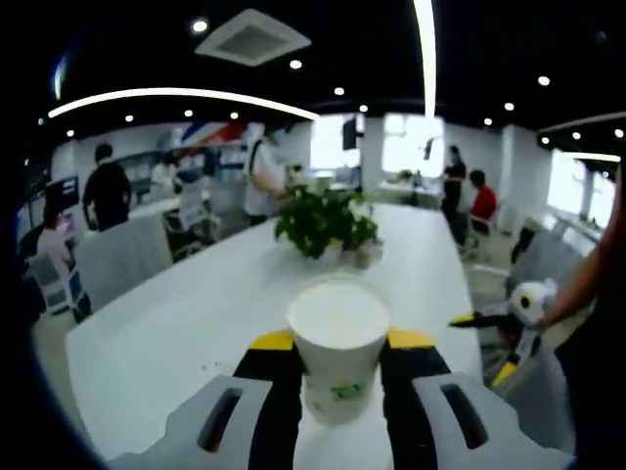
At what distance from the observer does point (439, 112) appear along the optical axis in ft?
13.079

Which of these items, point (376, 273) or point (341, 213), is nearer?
point (341, 213)

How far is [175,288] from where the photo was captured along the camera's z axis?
1.992ft

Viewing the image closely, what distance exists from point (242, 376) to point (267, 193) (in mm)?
1464

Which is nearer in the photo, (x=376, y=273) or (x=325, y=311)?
(x=325, y=311)

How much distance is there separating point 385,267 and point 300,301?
0.752 m

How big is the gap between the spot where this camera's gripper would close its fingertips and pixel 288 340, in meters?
0.036

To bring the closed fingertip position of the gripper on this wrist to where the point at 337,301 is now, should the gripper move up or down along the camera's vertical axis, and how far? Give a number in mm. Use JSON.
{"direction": "up", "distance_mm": 22}

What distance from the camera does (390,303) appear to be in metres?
0.611

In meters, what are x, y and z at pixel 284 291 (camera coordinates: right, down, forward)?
(-0.164, 0.166, 0.662)

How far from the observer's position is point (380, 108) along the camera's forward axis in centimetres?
461.9

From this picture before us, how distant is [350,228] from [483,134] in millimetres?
5272

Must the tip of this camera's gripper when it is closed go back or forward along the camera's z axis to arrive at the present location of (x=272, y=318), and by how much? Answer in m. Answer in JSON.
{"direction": "forward", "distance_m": 0.413}

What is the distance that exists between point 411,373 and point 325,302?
0.171ft

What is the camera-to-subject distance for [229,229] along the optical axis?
182.7 centimetres

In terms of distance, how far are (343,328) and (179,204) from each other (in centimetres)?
280.9

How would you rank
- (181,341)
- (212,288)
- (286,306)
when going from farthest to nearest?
(212,288) → (286,306) → (181,341)

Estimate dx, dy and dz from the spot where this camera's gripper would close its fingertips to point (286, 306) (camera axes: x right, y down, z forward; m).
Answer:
(-0.139, 0.145, 0.463)

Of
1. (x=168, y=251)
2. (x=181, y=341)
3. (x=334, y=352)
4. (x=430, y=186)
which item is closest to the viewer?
(x=334, y=352)

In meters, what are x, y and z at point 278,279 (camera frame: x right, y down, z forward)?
(-0.199, 0.138, 0.721)

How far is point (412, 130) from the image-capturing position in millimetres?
4502

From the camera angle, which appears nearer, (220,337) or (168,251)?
(220,337)

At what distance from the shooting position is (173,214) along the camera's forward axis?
1.999 metres

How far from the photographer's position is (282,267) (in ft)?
2.622

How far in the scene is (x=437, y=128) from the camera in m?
4.179

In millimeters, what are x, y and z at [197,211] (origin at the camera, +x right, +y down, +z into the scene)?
(-1766, -385, 2255)

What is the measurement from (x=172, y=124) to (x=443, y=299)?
18.373ft
